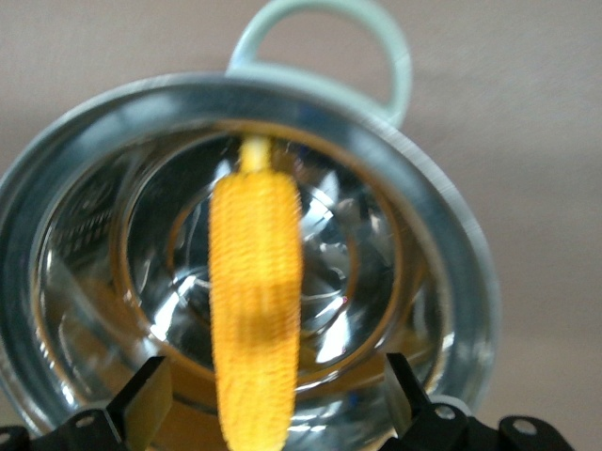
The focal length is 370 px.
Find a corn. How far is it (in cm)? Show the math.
Position in the image: (256, 262)
Edge pixels: (211, 294), (299, 294)
Size in pixels = 299 − 211 = 88 px
Physical size ≈ 4.8 cm
Distance = focal length × physical size / size in pixels = 370 × 4.8 / 88 = 20.2 cm
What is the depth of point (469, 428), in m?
0.100
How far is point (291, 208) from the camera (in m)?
0.195
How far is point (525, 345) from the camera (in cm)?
30.7
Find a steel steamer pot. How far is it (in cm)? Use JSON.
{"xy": [105, 282], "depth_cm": 23.8}
